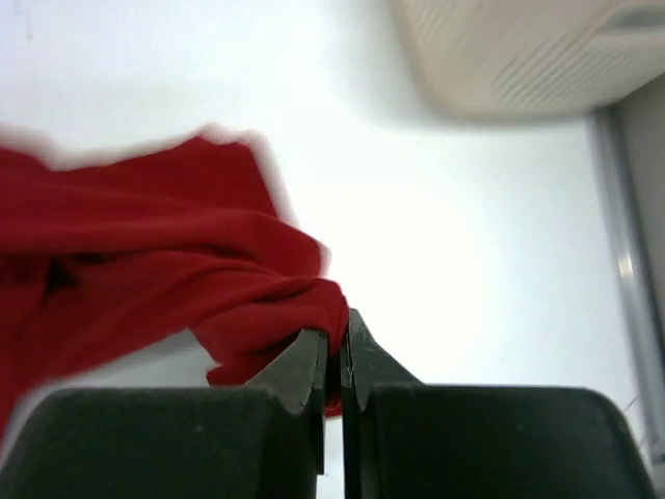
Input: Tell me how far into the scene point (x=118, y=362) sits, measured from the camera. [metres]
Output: About 0.32 metres from the camera.
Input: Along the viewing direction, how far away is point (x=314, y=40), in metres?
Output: 0.40 metres or so.
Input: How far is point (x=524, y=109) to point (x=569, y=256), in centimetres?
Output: Around 15 centimetres, point to point.
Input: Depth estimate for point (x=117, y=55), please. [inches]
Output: Estimated at 15 inches.
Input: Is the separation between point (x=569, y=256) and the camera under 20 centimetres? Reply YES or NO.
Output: NO
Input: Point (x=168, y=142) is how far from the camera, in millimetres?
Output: It's roughly 363 millimetres from the lens.
